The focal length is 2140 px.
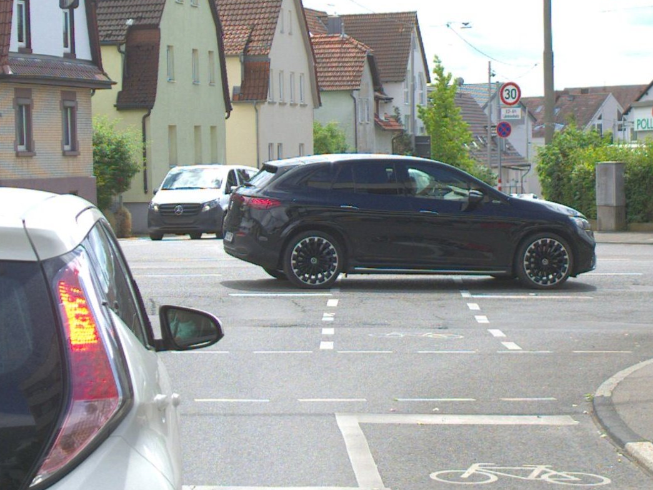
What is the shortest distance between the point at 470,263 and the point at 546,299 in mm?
1248

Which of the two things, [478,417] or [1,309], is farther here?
[478,417]

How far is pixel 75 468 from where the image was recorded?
194 inches

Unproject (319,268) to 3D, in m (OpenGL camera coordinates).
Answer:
(-0.10, -0.29, -26.75)

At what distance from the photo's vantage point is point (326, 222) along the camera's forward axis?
26.8m

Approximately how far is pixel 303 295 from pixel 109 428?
20.9 meters

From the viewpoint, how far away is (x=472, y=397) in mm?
14864

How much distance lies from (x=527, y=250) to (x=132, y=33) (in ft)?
161

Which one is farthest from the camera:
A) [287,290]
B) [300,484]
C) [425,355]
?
[287,290]

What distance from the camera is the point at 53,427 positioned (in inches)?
189

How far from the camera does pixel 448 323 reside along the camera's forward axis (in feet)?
73.4

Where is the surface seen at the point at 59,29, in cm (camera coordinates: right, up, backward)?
(-809, 650, -6455)

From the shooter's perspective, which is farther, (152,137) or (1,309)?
(152,137)

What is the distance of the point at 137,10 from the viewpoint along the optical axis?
75.9 m

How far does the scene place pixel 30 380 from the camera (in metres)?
4.95

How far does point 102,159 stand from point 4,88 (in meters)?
7.21

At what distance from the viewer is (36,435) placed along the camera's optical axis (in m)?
4.76

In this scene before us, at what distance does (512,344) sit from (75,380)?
1496cm

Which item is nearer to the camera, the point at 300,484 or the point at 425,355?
the point at 300,484

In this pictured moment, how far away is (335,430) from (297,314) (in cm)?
1028

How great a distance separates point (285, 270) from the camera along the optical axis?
87.8 ft

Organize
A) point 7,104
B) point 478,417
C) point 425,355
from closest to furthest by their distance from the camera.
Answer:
point 478,417, point 425,355, point 7,104

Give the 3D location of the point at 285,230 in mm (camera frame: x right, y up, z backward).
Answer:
(-515, 184, -27050)
